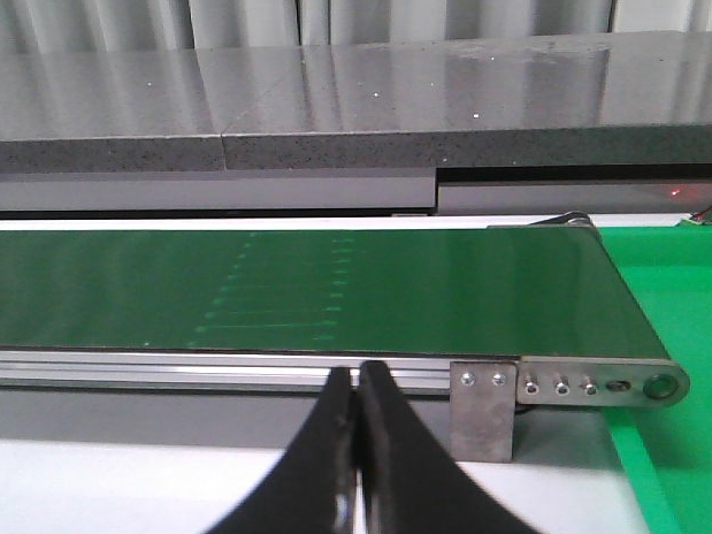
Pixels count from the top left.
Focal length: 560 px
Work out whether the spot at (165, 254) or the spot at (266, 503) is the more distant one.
the spot at (165, 254)
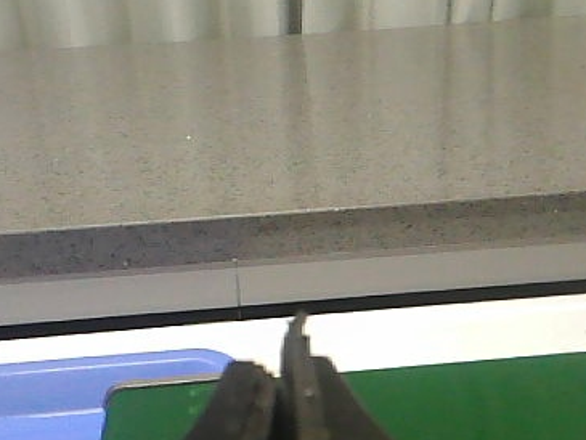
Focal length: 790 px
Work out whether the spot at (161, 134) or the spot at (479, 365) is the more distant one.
the spot at (161, 134)
